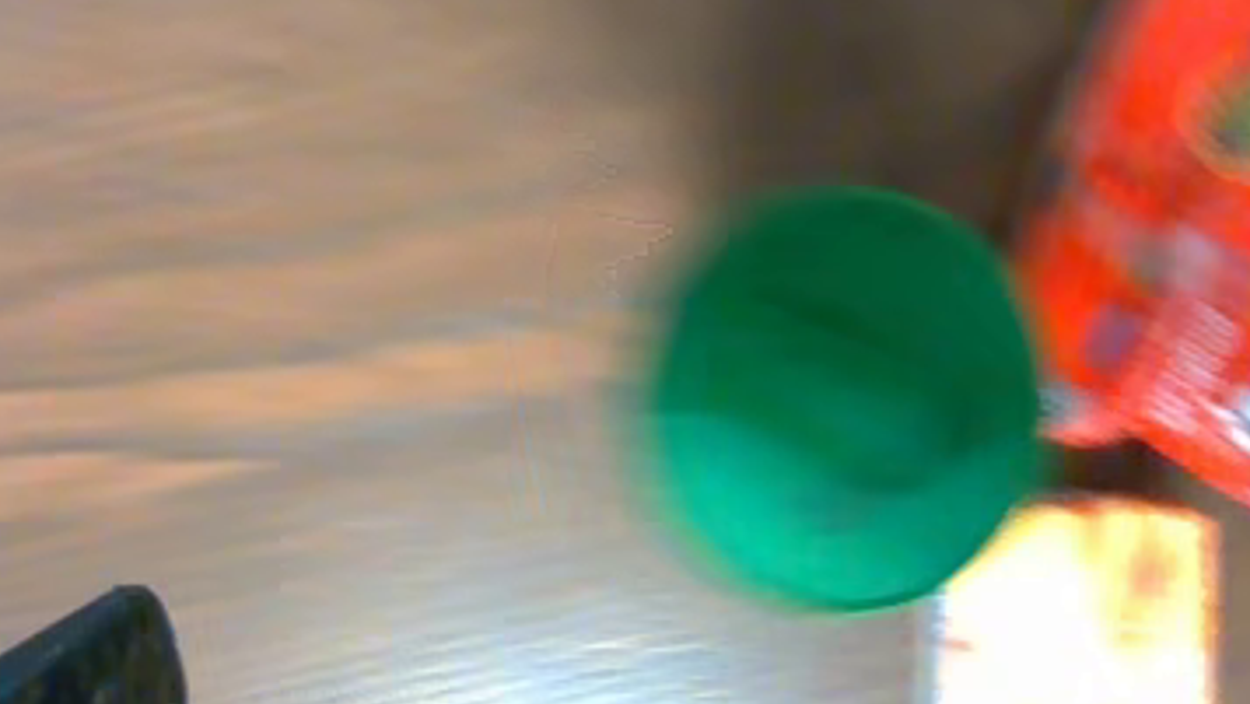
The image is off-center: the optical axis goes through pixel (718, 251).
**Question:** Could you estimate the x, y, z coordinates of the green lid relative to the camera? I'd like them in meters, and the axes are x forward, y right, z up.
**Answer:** 0.173, 0.020, -0.032

